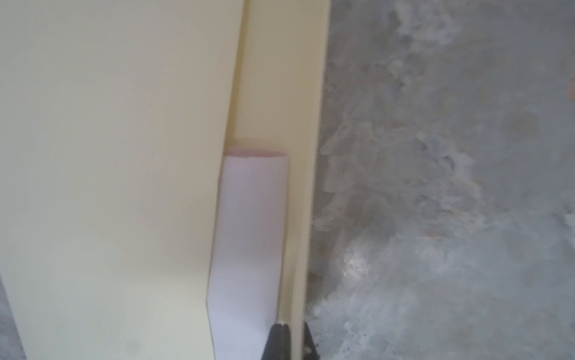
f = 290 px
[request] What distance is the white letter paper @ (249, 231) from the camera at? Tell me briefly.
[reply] Seen from the camera, the white letter paper @ (249, 231) lies at a depth of 92mm.
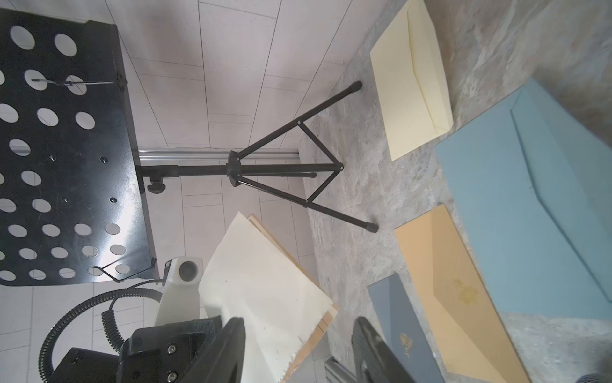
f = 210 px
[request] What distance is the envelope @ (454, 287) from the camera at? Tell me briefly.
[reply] Seen from the camera, the envelope @ (454, 287) lies at a depth of 318mm.
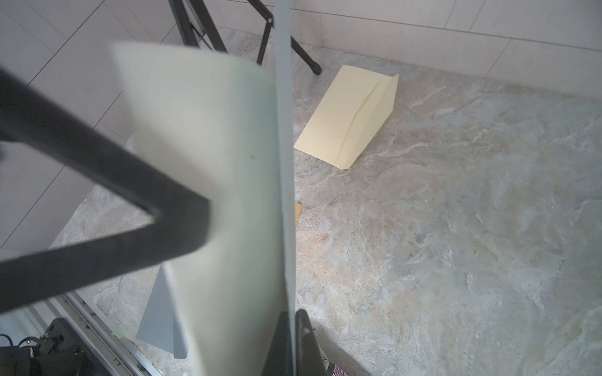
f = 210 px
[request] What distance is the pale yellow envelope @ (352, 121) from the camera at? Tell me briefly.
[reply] Seen from the camera, the pale yellow envelope @ (352, 121) lies at a depth of 431mm.
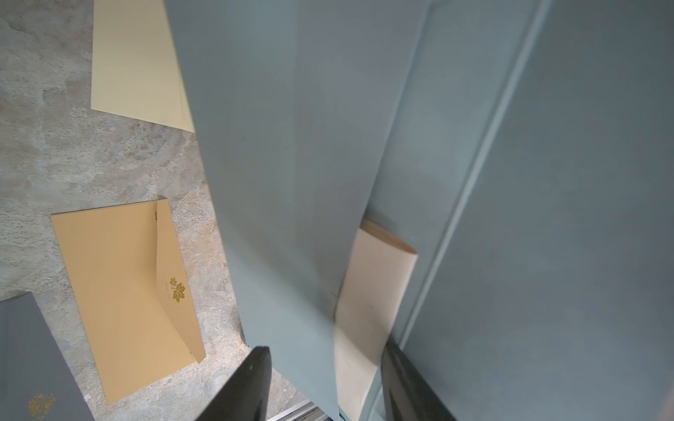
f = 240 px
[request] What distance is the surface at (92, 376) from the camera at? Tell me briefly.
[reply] Seen from the camera, the surface at (92, 376) lies at a depth of 272mm.
